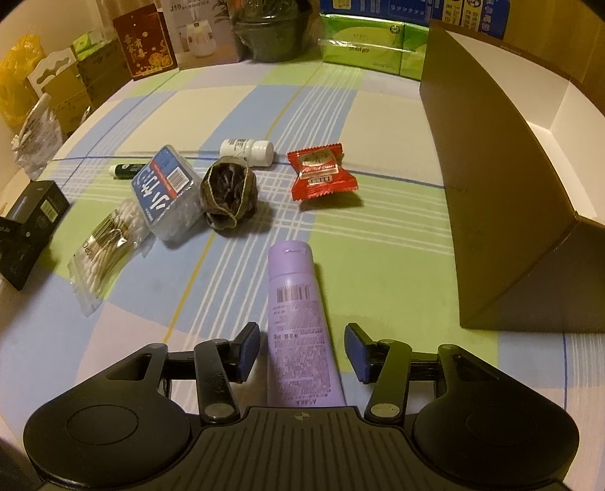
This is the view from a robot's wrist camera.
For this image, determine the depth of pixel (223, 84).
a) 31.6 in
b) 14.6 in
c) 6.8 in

b) 14.6 in

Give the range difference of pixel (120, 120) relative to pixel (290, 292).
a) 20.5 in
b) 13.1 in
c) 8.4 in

c) 8.4 in

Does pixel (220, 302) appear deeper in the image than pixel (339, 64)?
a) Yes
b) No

b) No

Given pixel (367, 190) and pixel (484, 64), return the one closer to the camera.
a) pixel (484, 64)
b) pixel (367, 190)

a) pixel (484, 64)

